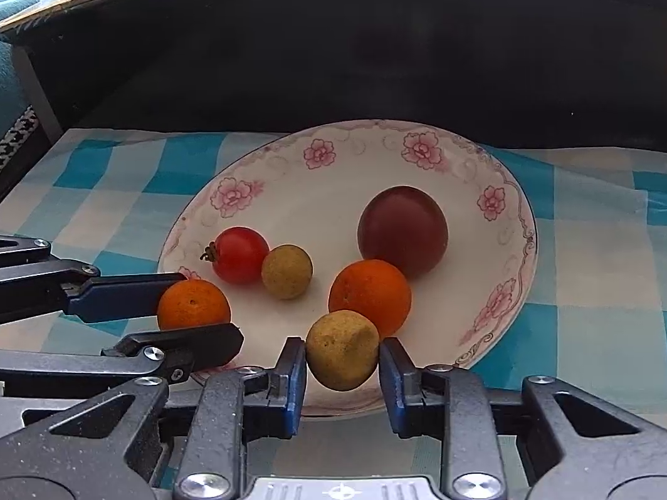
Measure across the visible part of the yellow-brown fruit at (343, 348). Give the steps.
Real size ≈ 2.4 cm
Edges: (343, 310), (343, 391)
Apparent size = 391 - 310 = 81 px
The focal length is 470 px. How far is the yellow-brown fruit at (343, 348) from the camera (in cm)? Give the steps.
Distance = focal length * real size / apparent size = 470 * 2.4 / 81 = 13.9 cm
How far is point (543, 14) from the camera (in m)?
0.205
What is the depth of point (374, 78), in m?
0.268
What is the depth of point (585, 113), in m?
0.241
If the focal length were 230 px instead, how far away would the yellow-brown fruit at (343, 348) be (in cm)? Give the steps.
Distance = focal length * real size / apparent size = 230 * 2.4 / 81 = 6.8 cm
